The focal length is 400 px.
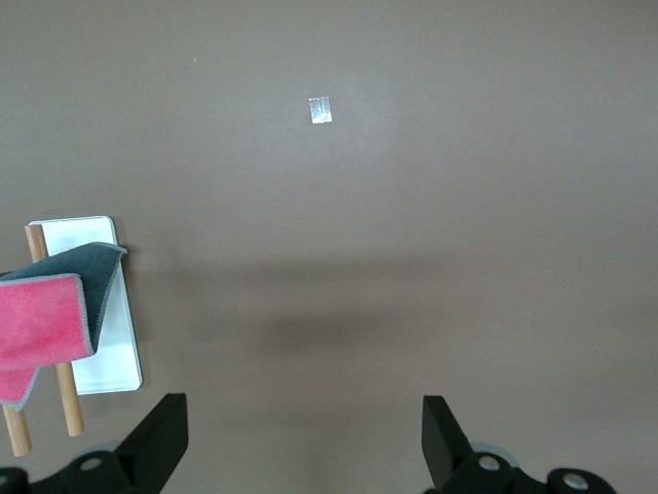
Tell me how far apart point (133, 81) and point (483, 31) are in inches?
16.95

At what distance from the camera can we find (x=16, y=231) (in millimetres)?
514

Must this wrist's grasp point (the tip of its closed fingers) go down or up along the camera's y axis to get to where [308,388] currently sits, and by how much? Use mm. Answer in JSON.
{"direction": "down", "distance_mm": 130}

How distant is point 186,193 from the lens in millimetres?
508

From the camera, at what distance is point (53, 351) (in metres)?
0.411

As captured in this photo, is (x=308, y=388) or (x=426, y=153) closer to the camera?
(x=426, y=153)

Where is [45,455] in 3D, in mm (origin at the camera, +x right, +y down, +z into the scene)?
(-415, 295, 573)

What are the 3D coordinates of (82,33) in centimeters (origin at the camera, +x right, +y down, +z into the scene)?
(-29.8, -26.1, 47.3)

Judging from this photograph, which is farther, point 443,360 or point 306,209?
point 443,360

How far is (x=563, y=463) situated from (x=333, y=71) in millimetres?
641

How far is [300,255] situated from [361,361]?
0.560 ft

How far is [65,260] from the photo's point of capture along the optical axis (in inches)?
16.81

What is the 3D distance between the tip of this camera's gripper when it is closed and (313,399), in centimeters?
42.4

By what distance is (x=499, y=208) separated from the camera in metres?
0.516

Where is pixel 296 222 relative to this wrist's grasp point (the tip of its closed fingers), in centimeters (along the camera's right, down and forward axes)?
(-3.6, -9.9, 35.2)

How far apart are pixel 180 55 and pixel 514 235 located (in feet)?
1.567

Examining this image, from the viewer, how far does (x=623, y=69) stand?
0.487m

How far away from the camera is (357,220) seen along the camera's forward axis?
1.696 ft

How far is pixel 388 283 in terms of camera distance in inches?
20.96

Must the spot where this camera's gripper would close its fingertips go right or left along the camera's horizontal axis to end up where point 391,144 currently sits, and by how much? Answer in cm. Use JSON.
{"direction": "right", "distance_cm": 8.4}

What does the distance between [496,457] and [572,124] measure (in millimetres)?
515

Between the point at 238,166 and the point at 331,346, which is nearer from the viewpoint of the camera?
the point at 238,166

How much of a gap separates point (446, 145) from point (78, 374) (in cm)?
58.2

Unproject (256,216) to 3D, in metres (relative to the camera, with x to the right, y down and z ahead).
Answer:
(-0.098, -0.045, 0.514)

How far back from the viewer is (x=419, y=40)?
1.570 feet
